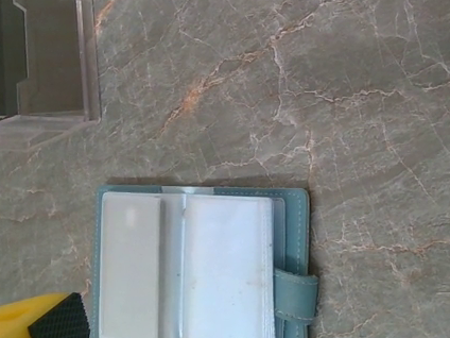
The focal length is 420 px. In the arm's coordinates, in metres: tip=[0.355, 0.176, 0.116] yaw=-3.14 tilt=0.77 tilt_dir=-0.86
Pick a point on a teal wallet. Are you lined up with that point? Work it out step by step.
Teal wallet: pixel (204, 288)
Going straight down, the gripper lands at: (411, 259)
Gap right in the image ≈ -0.104 m
Gap up in the image ≈ -0.021 m
Image right, in the arm's axes = (cos(yaw), sin(yaw)) = (cos(-3.14), sin(-3.14)) = (-1.000, -0.002)
Image up, in the arm's axes = (-sin(yaw), cos(yaw)) = (0.002, -1.000)
Move = gap right × image right + gap up × image up = -0.104 × (-1.000, -0.002) + (-0.021) × (0.002, -1.000) = (0.104, 0.021) m
New position = tip + move = (0.355, 0.176) + (0.104, 0.021) = (0.459, 0.197) m
Distance to move = √(0.104² + 0.021²) = 0.106 m
Lined up (within 0.02 m)? 0.106 ≥ 0.02, so no
